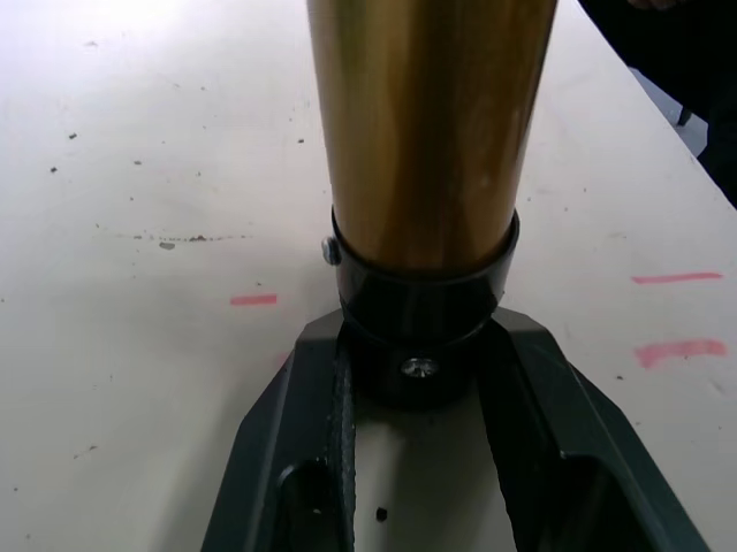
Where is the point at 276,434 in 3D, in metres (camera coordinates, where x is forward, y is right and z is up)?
(0.061, -0.012, -0.021)

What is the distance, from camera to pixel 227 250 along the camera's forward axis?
118mm

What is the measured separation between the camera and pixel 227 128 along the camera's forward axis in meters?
0.147

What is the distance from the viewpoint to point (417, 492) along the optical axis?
0.270ft

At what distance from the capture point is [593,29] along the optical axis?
0.656ft

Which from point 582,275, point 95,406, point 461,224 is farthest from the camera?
point 582,275

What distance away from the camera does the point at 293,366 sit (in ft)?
0.230

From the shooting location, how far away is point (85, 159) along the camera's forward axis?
0.139 meters

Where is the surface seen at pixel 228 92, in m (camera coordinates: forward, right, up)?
(0.159, -0.049, 0.064)

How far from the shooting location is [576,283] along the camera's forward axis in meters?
0.112

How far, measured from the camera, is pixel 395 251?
0.208 feet

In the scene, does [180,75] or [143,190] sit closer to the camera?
[143,190]

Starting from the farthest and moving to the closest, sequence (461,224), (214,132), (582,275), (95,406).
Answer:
(214,132), (582,275), (95,406), (461,224)

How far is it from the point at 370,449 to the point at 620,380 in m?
0.056

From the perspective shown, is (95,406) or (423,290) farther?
(95,406)

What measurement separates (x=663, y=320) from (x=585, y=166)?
5.6 centimetres

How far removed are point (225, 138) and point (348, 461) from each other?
112 millimetres

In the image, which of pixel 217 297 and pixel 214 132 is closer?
pixel 217 297

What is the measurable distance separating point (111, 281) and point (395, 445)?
0.079 meters

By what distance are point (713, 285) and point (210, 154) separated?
0.468ft

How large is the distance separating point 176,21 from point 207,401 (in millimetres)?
172

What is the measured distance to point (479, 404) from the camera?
3.61 inches

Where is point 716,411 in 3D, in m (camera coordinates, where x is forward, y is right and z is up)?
(0.093, 0.072, -0.028)
